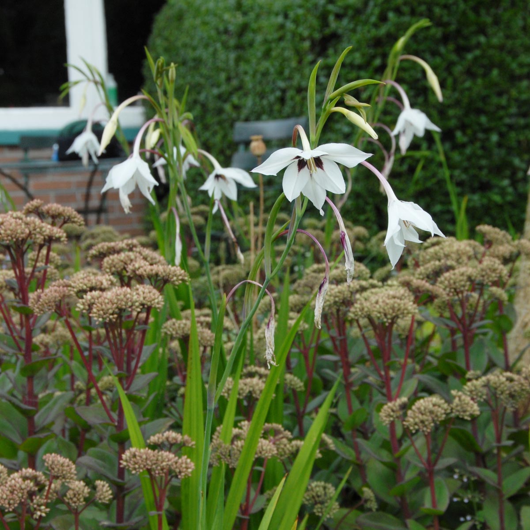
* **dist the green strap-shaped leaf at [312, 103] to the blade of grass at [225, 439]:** 334 mm
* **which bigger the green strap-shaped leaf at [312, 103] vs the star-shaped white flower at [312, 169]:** the star-shaped white flower
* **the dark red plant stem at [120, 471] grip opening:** 7 mm
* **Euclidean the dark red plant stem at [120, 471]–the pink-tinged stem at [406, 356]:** 308 mm
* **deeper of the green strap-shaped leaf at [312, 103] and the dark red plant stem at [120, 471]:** the dark red plant stem
